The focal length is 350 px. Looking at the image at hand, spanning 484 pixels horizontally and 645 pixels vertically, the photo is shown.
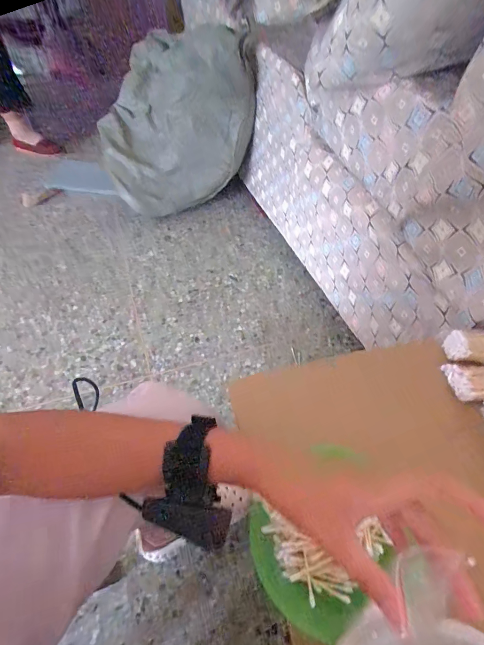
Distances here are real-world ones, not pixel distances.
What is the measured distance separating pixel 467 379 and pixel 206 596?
25.03 inches

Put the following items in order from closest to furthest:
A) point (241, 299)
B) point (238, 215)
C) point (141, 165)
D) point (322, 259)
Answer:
1. point (322, 259)
2. point (241, 299)
3. point (141, 165)
4. point (238, 215)

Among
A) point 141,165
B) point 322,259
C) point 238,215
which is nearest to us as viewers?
point 322,259

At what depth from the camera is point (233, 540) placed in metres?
0.729

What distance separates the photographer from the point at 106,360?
1.011 metres

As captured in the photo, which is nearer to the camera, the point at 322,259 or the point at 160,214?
the point at 322,259

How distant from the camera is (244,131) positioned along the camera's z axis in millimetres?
1319

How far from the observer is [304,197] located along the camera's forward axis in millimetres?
1078

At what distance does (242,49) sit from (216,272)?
0.692 metres

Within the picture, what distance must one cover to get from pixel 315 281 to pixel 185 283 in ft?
1.437

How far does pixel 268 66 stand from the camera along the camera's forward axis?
1.033 meters

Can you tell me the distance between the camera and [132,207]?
1.460 m

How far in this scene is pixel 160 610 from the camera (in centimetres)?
67.5

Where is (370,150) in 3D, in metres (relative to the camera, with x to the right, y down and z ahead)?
(0.276, -0.368, 0.749)

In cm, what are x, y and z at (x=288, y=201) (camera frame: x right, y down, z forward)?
(15.7, -40.8, 117.4)

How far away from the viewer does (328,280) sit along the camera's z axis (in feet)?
3.496

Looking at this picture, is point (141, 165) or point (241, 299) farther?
point (141, 165)

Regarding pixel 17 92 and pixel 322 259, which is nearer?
pixel 322 259

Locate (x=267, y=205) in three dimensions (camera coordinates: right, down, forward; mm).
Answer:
(98, -447, 1336)

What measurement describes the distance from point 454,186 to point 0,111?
173.5 cm

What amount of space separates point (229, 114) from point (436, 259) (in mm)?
1113

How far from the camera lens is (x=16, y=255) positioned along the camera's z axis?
126.4 cm

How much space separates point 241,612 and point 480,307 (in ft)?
2.318
